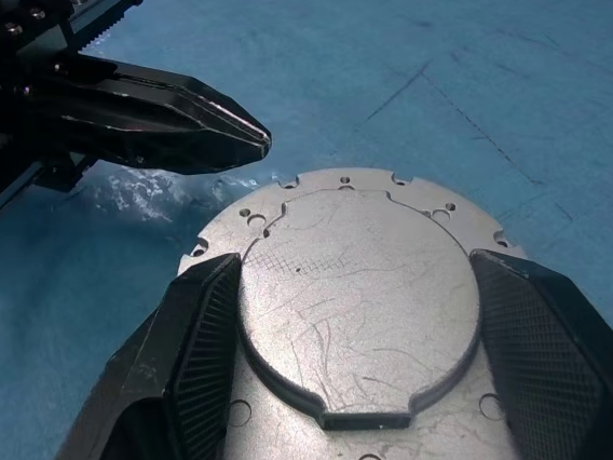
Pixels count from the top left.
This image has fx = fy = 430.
So is pixel (126, 359) further from the camera than 6 in, would you say? (Y/N) -> N.
Work out which of pixel (104, 211) and pixel (93, 408) is closer to the camera. -> Pixel (93, 408).
Would pixel (138, 157) be farther from the viewpoint than pixel (365, 293)? (Y/N) -> Y.
Estimate the real-world distance between pixel (126, 359) and pixel (222, 54). [inches] -> My estimate is 9.0 in.
I'd like the distance from the camera to pixel (594, 85). [inches] -> Somewhere near 7.9 in.
